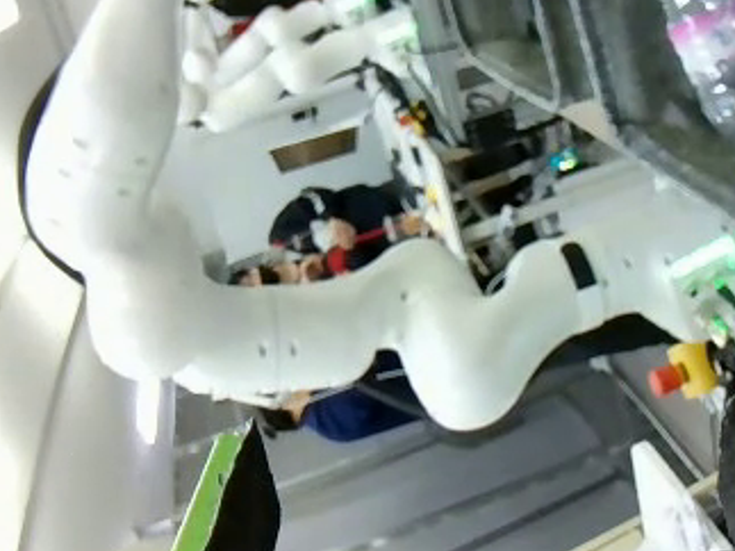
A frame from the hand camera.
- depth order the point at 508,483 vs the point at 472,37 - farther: point at 508,483
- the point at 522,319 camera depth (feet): 2.7
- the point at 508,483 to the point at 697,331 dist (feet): 11.2
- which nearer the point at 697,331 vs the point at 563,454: point at 697,331
